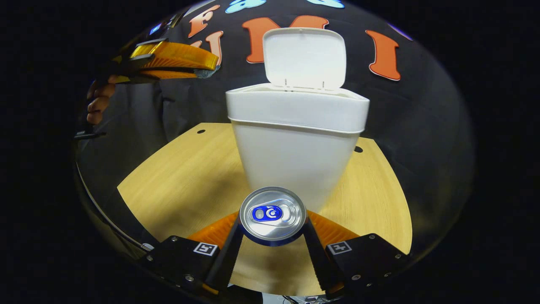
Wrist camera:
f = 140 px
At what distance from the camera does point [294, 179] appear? 22.8 centimeters
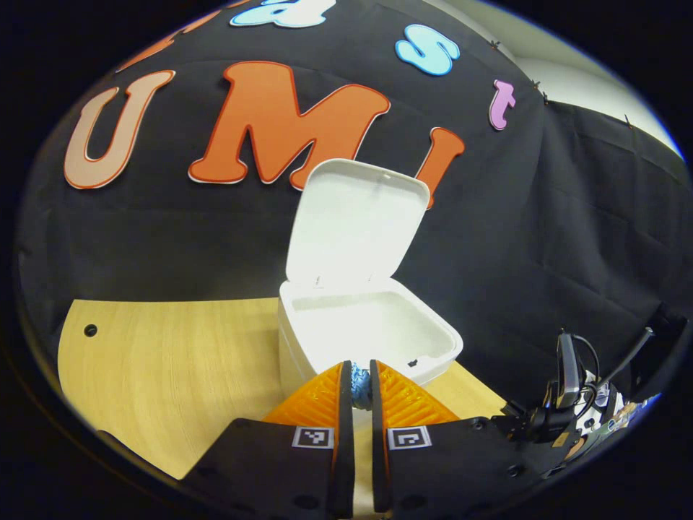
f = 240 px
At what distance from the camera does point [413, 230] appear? 36.5 centimeters
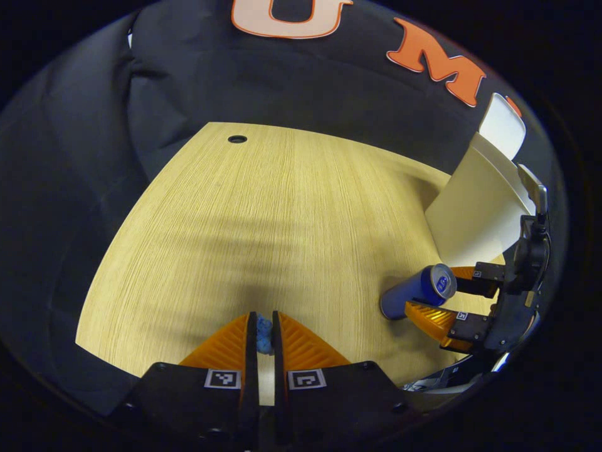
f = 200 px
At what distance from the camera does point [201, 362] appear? 6.8 centimeters
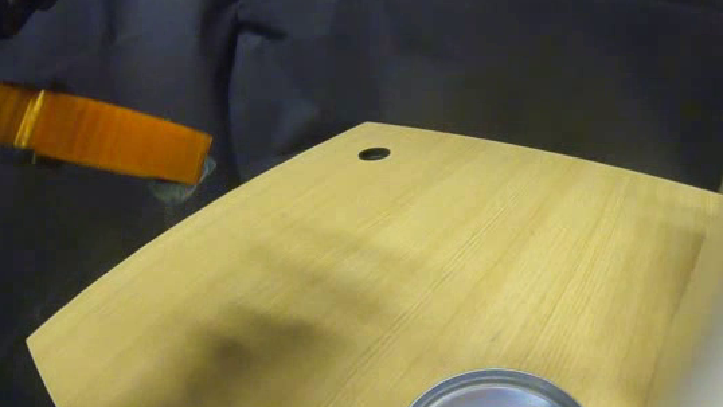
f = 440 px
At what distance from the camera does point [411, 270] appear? 42.4 centimeters
